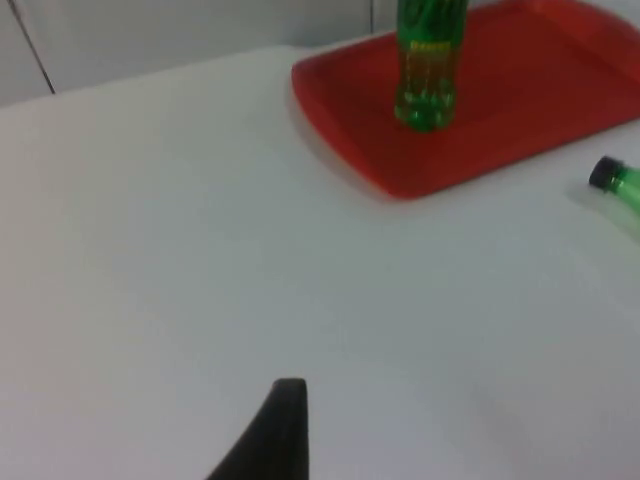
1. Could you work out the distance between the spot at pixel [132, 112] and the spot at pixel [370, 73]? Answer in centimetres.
27 centimetres.
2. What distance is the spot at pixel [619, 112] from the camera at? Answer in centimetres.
63 centimetres.
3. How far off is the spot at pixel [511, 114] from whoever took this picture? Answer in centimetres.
64 centimetres.
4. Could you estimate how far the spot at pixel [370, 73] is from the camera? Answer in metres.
0.71 metres.
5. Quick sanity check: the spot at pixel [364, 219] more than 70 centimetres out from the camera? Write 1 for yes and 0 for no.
0
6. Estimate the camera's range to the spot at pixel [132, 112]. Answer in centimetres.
69 centimetres.
